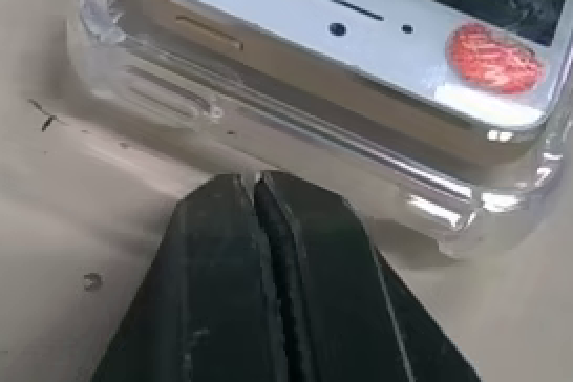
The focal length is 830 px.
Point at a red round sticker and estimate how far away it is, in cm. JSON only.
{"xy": [485, 59], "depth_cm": 10.4}
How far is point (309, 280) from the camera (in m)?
0.072
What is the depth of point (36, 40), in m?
0.113
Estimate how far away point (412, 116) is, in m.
0.101
